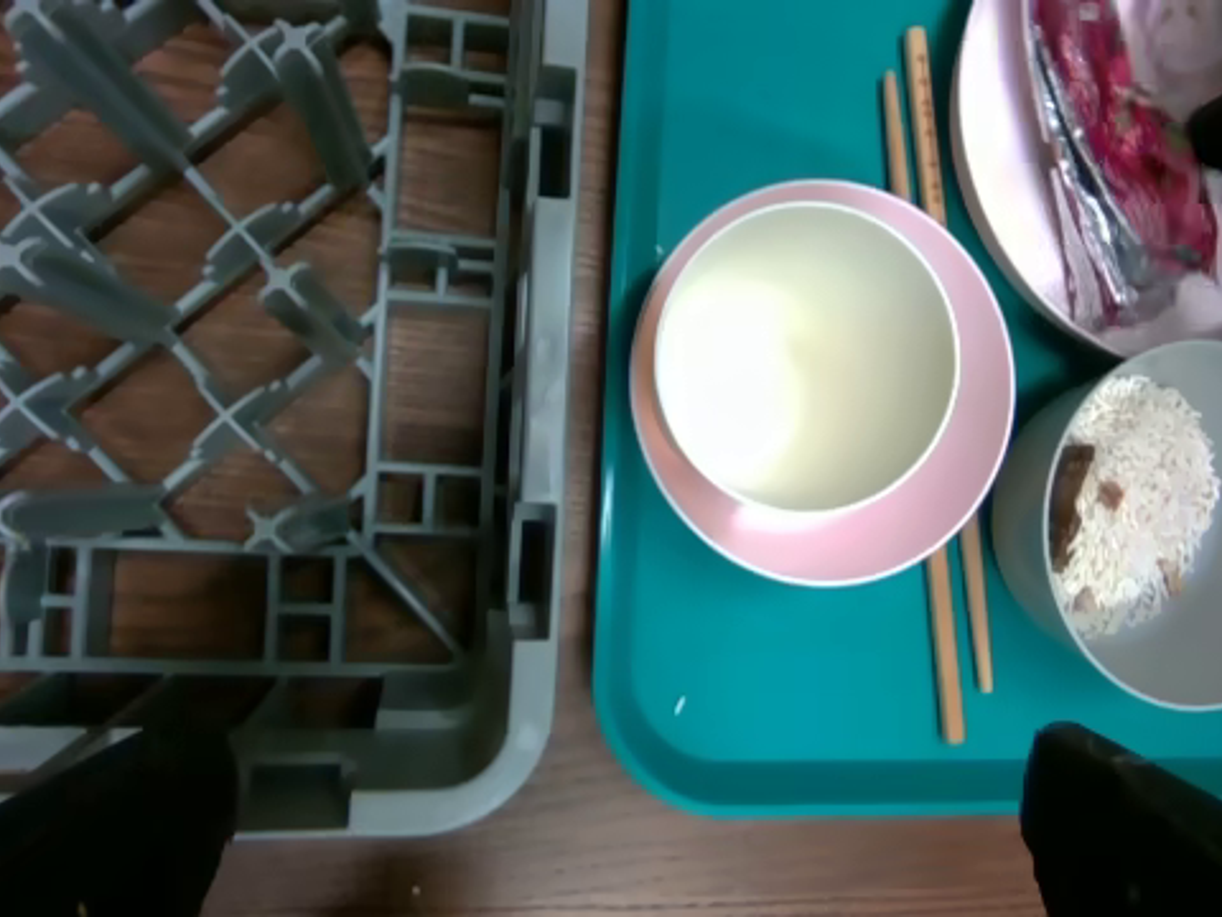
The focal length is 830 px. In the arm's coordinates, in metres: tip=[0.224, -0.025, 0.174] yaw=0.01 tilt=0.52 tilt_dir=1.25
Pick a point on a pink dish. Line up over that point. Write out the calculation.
Pink dish: pixel (843, 548)
Going straight down, the gripper lands at: (556, 633)
Error right in the picture ≈ 0.093 m
Error up in the picture ≈ 0.013 m
Picture right, in the arm's axes = (cos(yaw), sin(yaw)) = (cos(0.01), sin(0.01)) = (1.000, 0.010)
Picture up, in the arm's axes = (-sin(yaw), cos(yaw)) = (-0.010, 1.000)
Move = error right * picture right + error up * picture up = 0.093 * (1.000, 0.010) + 0.013 * (-0.010, 1.000) = (0.093, 0.014) m
Goal = tip + move = (0.224, -0.025) + (0.093, 0.014) = (0.317, -0.011) m
Length of the move = sqrt(0.093^2 + 0.014^2) = 0.094 m
Lined up before the move (within 0.02 m)? 0.094 >= 0.02, so no
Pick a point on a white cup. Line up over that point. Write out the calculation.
White cup: pixel (803, 334)
Going straight down, the gripper lands at: (556, 633)
Error right in the picture ≈ 0.083 m
Error up in the picture ≈ 0.080 m
Picture right, in the arm's axes = (cos(yaw), sin(yaw)) = (cos(0.01), sin(0.01)) = (1.000, 0.010)
Picture up, in the arm's axes = (-sin(yaw), cos(yaw)) = (-0.010, 1.000)
Move = error right * picture right + error up * picture up = 0.083 * (1.000, 0.010) + 0.080 * (-0.010, 1.000) = (0.082, 0.081) m
Goal = tip + move = (0.224, -0.025) + (0.082, 0.081) = (0.306, 0.056) m
Length of the move = sqrt(0.082^2 + 0.081^2) = 0.115 m
Lined up before the move (within 0.02 m)? 0.115 >= 0.02, so no
